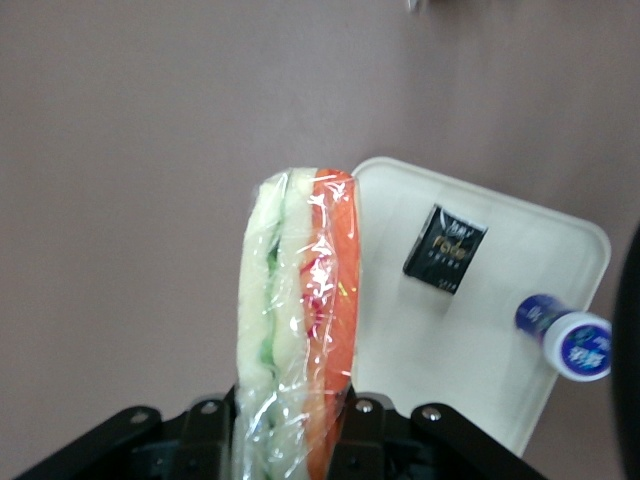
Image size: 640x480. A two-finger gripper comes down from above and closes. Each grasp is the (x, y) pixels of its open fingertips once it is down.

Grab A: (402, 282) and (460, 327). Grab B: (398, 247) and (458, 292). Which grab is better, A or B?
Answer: B

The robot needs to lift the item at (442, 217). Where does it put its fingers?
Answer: [[406, 233], [474, 262]]

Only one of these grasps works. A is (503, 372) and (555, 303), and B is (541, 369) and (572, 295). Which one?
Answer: B

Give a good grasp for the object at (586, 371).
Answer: [[536, 367], [594, 300]]

